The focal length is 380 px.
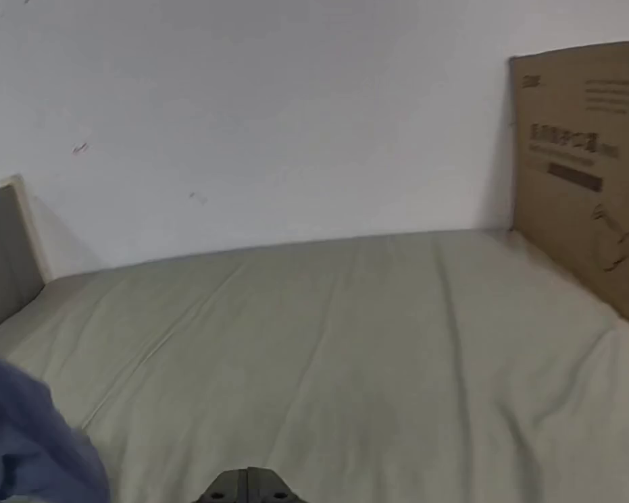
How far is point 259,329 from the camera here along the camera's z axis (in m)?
0.633

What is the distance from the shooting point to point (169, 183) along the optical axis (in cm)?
101.9

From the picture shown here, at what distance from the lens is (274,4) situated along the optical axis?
2.884 feet

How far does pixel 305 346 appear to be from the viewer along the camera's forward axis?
0.573 meters

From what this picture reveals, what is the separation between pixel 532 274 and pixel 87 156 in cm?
119.0

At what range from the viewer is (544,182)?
2.875ft

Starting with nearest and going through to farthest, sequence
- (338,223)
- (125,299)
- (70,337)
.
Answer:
(70,337), (125,299), (338,223)

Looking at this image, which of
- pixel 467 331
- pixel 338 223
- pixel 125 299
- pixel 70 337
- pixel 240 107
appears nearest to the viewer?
pixel 467 331

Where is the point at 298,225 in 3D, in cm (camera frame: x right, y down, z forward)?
(-4.2, -7.4, 107.0)

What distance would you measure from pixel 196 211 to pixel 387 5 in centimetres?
77.4

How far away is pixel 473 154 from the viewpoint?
1.021 metres

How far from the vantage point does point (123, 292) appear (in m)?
0.858

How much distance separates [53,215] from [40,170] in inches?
5.99

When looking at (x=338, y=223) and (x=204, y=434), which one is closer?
(x=204, y=434)

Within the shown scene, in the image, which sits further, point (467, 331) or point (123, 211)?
point (123, 211)

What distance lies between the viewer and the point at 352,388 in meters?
0.472

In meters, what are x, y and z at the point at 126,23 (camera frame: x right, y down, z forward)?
(-0.474, -0.655, 0.867)

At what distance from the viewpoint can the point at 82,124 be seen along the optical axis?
947mm

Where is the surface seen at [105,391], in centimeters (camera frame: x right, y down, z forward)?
(-31.0, 20.5, 48.7)

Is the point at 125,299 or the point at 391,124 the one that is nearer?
the point at 125,299

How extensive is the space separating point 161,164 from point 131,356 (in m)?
0.614

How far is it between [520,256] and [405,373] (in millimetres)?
542

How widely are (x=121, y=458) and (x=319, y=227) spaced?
810 mm
